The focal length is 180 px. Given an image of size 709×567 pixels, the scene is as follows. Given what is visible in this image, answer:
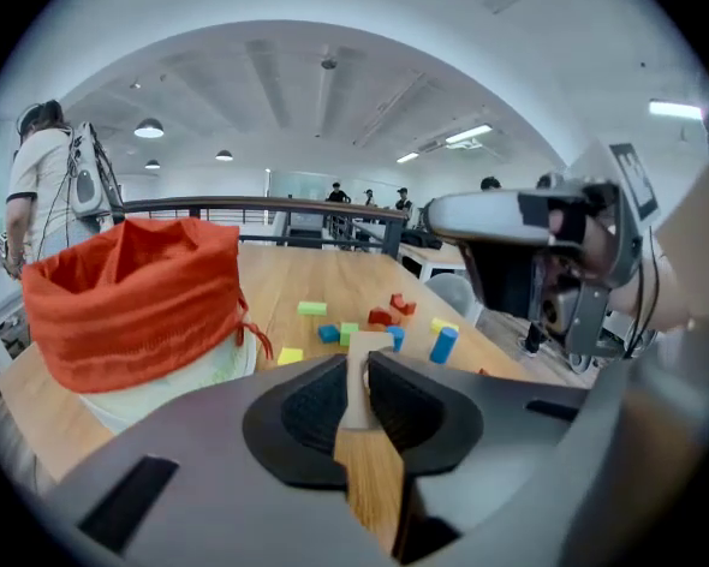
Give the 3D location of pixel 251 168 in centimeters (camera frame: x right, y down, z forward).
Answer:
(-320.3, -349.3, 450.5)

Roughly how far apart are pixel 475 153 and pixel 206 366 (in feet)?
18.076

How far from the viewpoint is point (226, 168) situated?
4.156 meters

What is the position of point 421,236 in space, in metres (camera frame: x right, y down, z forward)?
(0.542, -0.381, 1.380)

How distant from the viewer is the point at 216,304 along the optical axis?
100 mm

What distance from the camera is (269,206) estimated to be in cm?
87.5

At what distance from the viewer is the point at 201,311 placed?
0.286 ft

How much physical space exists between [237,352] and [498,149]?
5233mm

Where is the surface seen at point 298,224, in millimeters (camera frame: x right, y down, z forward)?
(-1770, -1862, 5366)

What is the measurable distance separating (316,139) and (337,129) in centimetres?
69.3

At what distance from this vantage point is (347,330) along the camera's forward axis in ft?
1.007

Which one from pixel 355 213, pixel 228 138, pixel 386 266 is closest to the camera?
pixel 386 266

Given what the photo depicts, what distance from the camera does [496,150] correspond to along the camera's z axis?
2794 millimetres

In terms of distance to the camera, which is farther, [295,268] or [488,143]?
[488,143]

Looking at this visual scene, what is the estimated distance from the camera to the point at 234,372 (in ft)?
0.408

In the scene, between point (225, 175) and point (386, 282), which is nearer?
point (386, 282)

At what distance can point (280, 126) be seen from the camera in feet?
12.770

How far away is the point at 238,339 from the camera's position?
0.130 metres

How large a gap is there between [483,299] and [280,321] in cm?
33.9

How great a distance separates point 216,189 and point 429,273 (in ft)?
20.415

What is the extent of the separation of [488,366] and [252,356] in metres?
0.373

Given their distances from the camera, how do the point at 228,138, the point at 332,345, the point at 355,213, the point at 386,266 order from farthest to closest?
the point at 228,138
the point at 355,213
the point at 386,266
the point at 332,345

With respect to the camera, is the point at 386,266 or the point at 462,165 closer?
the point at 386,266
